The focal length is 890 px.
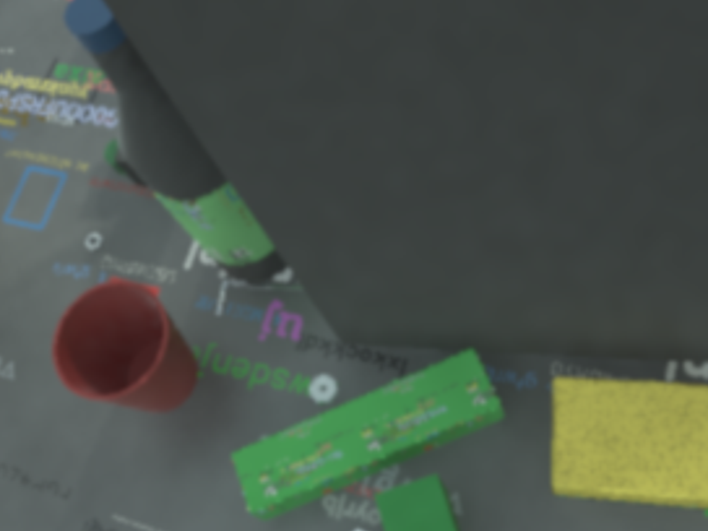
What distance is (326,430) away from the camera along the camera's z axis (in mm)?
620

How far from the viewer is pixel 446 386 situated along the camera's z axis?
2.018 feet

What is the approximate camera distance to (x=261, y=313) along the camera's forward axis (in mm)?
704

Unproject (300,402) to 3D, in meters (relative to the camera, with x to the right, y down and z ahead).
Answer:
(-0.041, 0.103, 0.670)

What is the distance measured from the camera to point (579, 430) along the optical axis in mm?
586

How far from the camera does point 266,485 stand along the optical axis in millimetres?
613

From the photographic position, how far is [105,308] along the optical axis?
0.651 m

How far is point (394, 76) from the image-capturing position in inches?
13.22

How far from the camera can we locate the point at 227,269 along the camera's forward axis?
2.289 ft

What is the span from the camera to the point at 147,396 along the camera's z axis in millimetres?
625
